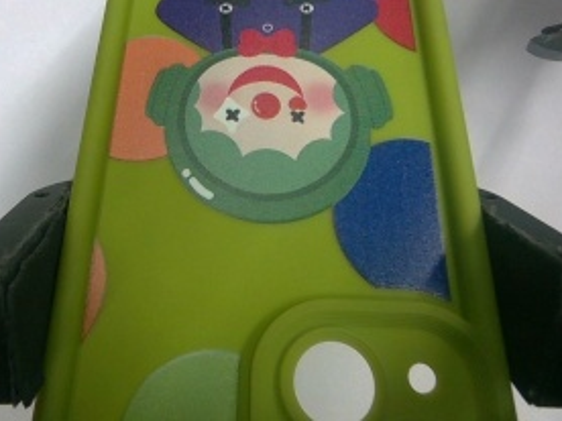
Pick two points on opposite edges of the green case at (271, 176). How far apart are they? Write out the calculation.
Real span ≈ 6.7 cm
Edges: (76, 176), (473, 176)
Span in pixels = 473 - 76 = 397 px
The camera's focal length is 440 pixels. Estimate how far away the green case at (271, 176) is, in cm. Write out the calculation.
Distance = focal length · real span / span in pixels = 440 · 6.7 / 397 = 7.4 cm
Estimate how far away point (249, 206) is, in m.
0.074
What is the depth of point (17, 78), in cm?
18.4
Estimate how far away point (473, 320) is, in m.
0.066
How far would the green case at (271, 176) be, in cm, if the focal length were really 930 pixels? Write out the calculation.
Distance = focal length · real span / span in pixels = 930 · 6.7 / 397 = 15.7 cm
